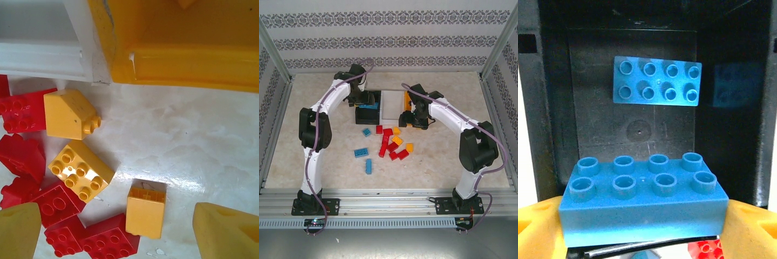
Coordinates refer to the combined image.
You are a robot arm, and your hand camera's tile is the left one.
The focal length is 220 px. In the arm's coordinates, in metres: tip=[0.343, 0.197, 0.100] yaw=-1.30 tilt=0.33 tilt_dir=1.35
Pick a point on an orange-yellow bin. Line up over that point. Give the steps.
Orange-yellow bin: at (203, 53)
Going straight down, the gripper lands at: (147, 143)
Offset right in the picture ≈ 0.031 m
Offset up in the picture ≈ 0.067 m
Picture right, in the arm's axes = (cos(yaw), sin(yaw)) = (cos(-1.30), sin(-1.30)) = (0.267, -0.964)
Picture up, in the arm's axes = (-sin(yaw), cos(yaw)) = (0.964, 0.267)
Move = offset right · picture right + offset up · picture up = 0.031 · (0.267, -0.964) + 0.067 · (0.964, 0.267) = (0.073, -0.012) m
New position = tip + move = (0.343, 0.197) + (0.073, -0.012) = (0.416, 0.185) m
Distance to move = √(0.073² + (-0.012)²) = 0.074 m
Lined up to begin with (within 0.02 m)? 0.074 ≥ 0.02, so no
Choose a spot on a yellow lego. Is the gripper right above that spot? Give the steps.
Yellow lego: at (146, 209)
Going straight down, the gripper lands at: (147, 143)
Offset right in the picture ≈ 0.003 m
Offset up in the picture ≈ -0.054 m
Picture right, in the arm's axes = (cos(yaw), sin(yaw)) = (cos(-1.30), sin(-1.30)) = (0.267, -0.964)
Picture up, in the arm's axes = (-sin(yaw), cos(yaw)) = (0.964, 0.267)
Move = offset right · picture right + offset up · picture up = 0.003 · (0.267, -0.964) + (-0.054) · (0.964, 0.267) = (-0.051, -0.017) m
New position = tip + move = (0.343, 0.197) + (-0.051, -0.017) = (0.292, 0.180) m
Distance to move = √((-0.051)² + (-0.017)²) = 0.054 m
Lined up (within 0.02 m)? 0.054 ≥ 0.02, so no
